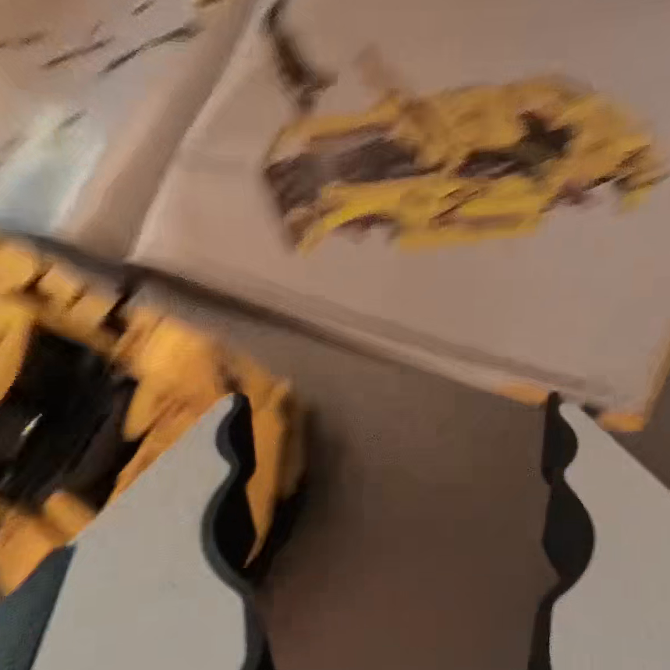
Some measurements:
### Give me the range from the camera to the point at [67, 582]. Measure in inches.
About 3.3 in

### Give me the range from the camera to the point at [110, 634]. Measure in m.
About 0.074 m

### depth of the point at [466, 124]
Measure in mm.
About 311 mm

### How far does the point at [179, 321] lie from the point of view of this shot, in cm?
About 33.5 cm

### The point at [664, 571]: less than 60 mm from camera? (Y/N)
N

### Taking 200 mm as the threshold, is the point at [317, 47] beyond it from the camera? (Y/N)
Y

